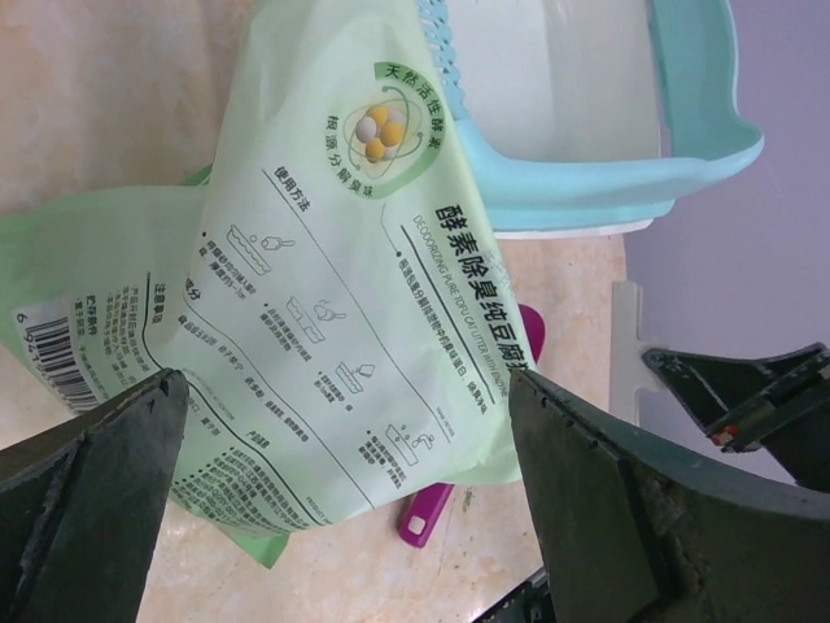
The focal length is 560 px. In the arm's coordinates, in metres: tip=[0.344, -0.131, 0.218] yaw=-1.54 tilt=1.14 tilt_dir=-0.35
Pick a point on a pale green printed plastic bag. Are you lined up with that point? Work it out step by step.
Pale green printed plastic bag: at (301, 282)
Spot straight below the gripper: (108, 384)
Gap right in the picture: about 0.026 m
Gap up in the picture: about 0.039 m
Picture right, in the arm's axes = (cos(yaw), sin(yaw)) = (cos(-1.54), sin(-1.54)) = (0.031, -1.000)
Picture up, in the arm's axes = (-sin(yaw), cos(yaw)) = (1.000, 0.031)
Move = gap right * picture right + gap up * picture up = 0.026 * (0.031, -1.000) + 0.039 * (1.000, 0.031) = (0.040, -0.025) m
New position = tip + move = (0.344, -0.131) + (0.040, -0.025) = (0.384, -0.156) m
Distance to move = sqrt(0.040^2 + (-0.025)^2) = 0.047 m
Lined up (within 0.02 m)? 0.047 >= 0.02, so no
